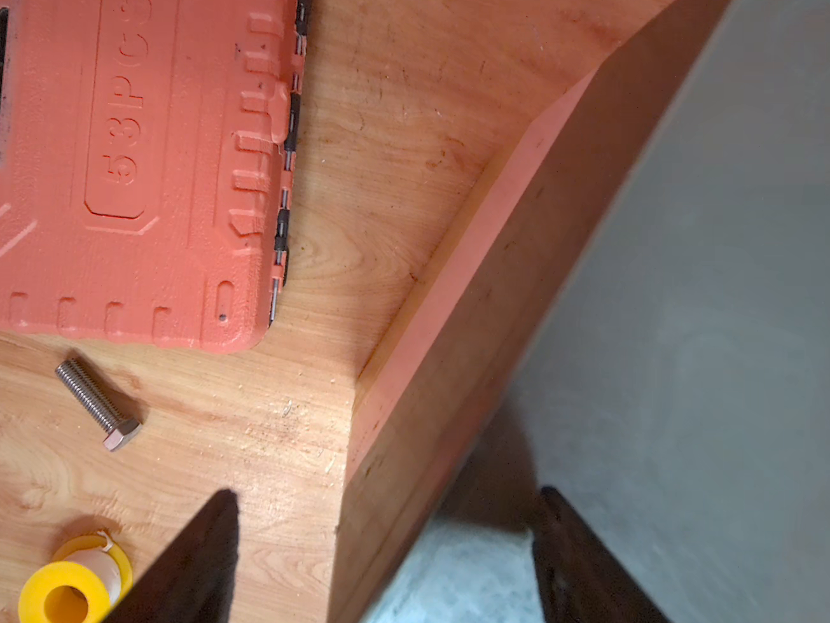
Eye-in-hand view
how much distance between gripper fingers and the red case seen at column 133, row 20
approx. 26.7 cm
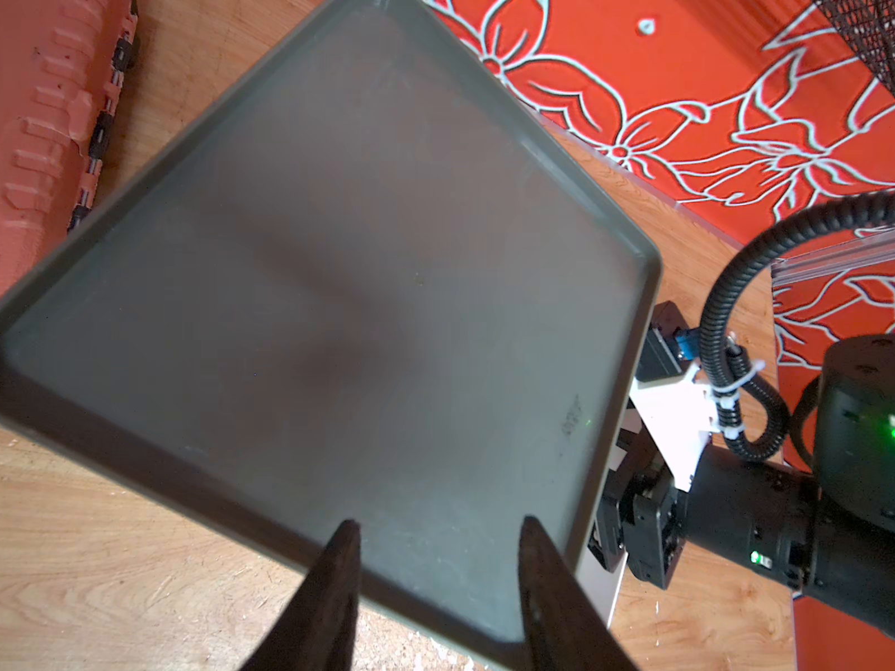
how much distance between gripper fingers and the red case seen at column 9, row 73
approx. 34.5 cm
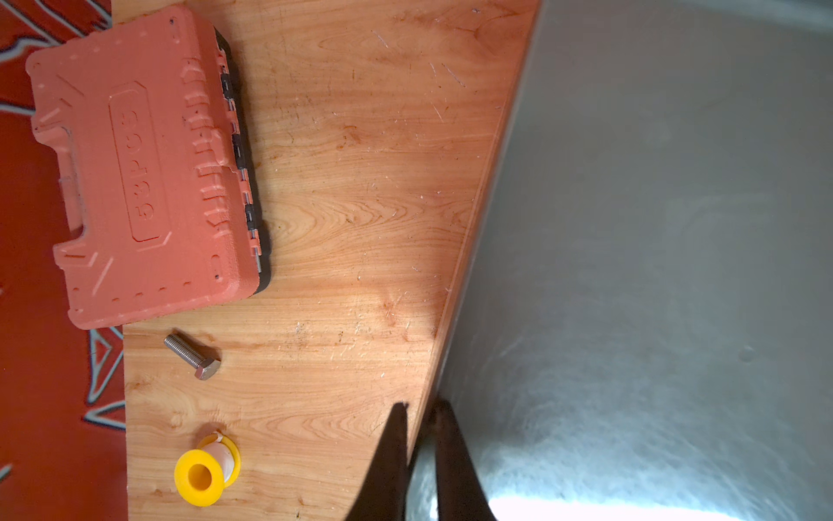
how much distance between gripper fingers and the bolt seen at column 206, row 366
approx. 32.4 cm
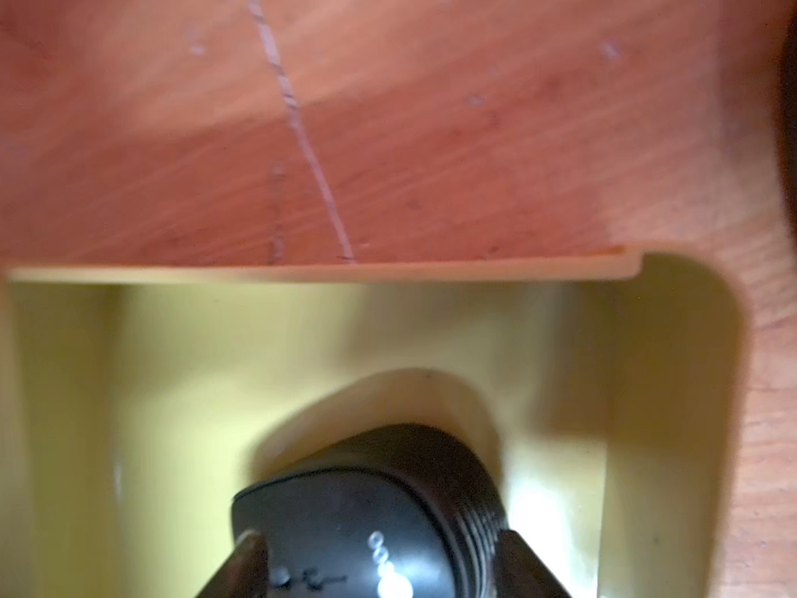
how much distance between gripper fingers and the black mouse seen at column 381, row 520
approx. 1.5 cm
